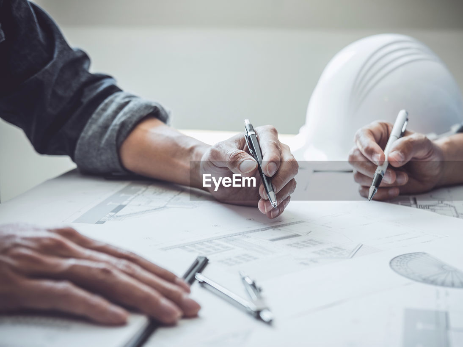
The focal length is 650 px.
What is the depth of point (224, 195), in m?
0.778
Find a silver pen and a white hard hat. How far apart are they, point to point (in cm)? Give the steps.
Silver pen: pixel (392, 139), depth: about 81.3 cm
White hard hat: pixel (377, 94), depth: about 92.3 cm
Difference across the image: about 7.0 cm
Depth difference = 92.3 - 81.3 = 11.0 cm
Straight-line distance = sqrt(difference across the image^2 + depth difference^2) = sqrt(7.0^2 + 11.0^2) = 13.0 cm
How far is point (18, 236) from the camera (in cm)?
54.4
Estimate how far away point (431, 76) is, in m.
0.928
